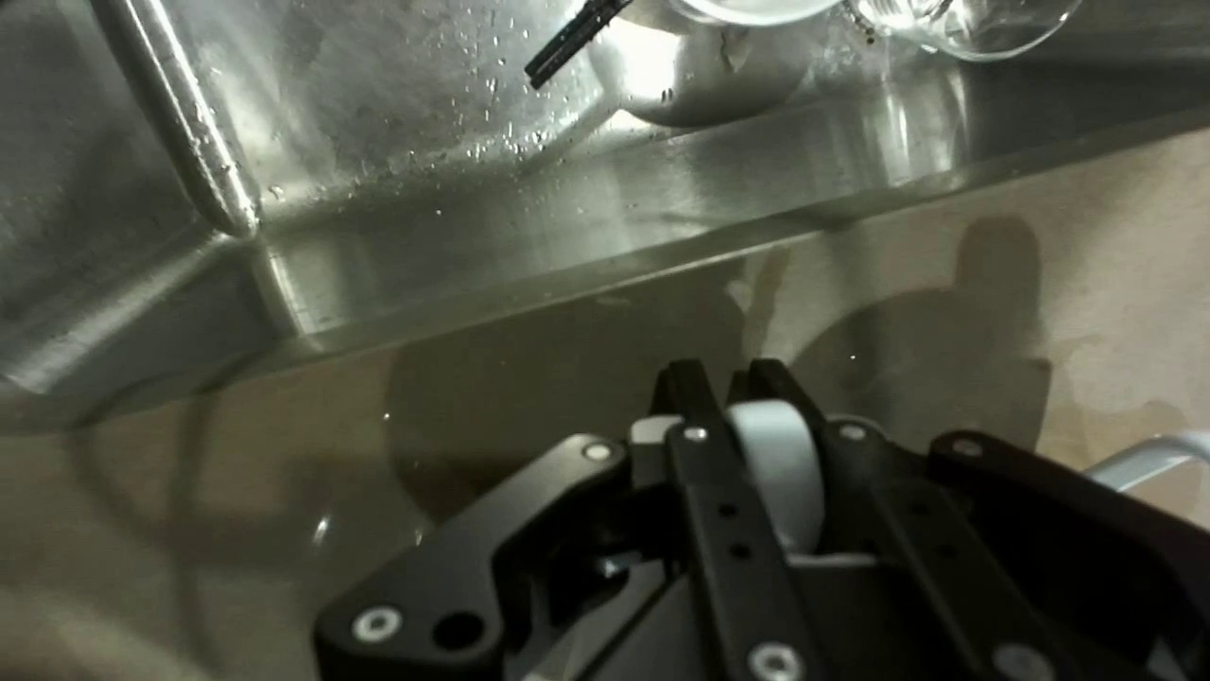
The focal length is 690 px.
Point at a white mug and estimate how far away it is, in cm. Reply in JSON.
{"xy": [779, 472], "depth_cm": 12.9}
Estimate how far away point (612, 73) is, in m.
0.324
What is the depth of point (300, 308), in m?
0.326
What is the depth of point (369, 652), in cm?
7.9
